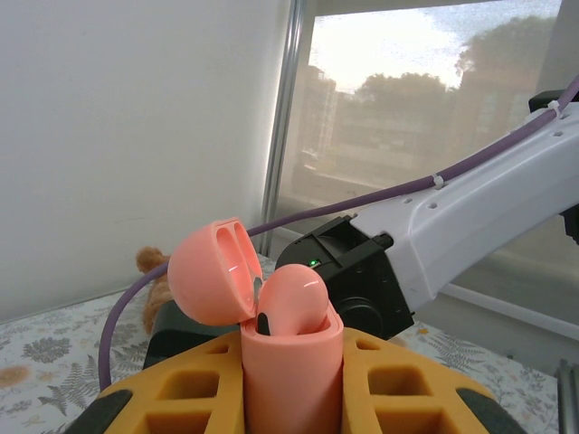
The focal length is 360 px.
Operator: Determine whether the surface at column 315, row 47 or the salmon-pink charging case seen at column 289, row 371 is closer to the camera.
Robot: Should be the salmon-pink charging case seen at column 289, row 371.
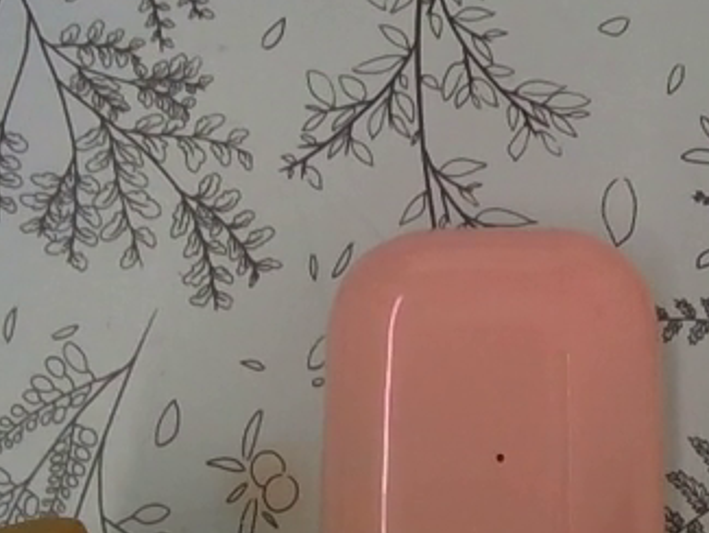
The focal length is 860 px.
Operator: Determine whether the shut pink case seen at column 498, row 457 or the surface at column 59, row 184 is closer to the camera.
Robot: Should be the shut pink case seen at column 498, row 457.
